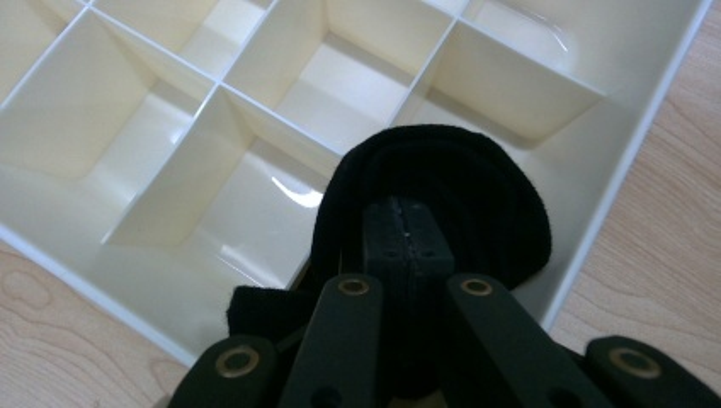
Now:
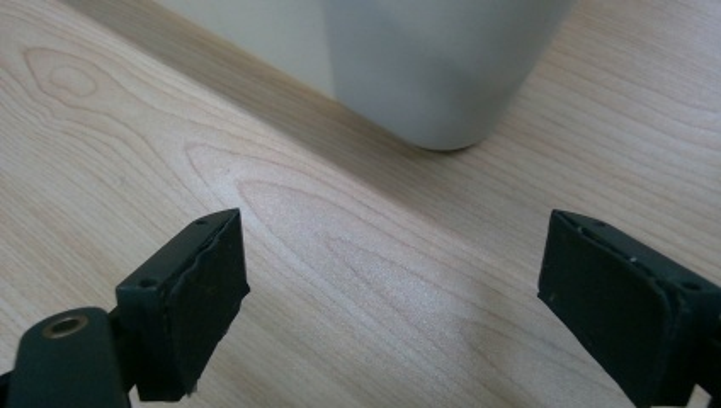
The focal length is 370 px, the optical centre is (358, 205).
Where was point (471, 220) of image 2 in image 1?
out of view
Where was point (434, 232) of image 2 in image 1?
out of view
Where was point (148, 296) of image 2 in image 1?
on the gripper
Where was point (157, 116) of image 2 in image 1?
[117, 329]
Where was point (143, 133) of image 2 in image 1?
[108, 349]
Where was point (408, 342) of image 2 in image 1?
out of view
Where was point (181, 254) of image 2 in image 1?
on the gripper
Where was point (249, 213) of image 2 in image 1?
out of view
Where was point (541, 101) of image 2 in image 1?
hidden
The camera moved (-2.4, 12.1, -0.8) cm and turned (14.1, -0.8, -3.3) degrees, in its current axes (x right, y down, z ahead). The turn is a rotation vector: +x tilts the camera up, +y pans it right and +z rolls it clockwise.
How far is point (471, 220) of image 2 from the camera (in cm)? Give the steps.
Match in image 1: out of view, so can't triangulate
Depth by eye ~ 13.2 cm
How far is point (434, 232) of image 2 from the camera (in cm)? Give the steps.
Match in image 1: out of view, so can't triangulate
Depth by eye ~ 13.0 cm
